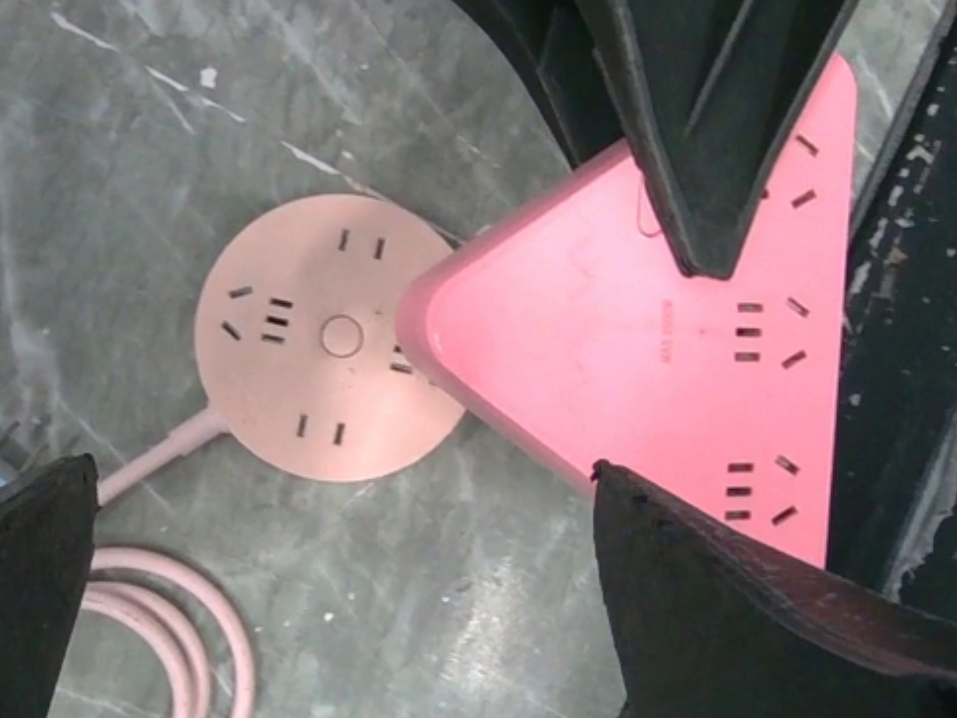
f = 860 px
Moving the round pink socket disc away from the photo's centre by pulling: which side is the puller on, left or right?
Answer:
left
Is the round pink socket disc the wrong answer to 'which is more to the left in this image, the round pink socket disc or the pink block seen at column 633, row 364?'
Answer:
no
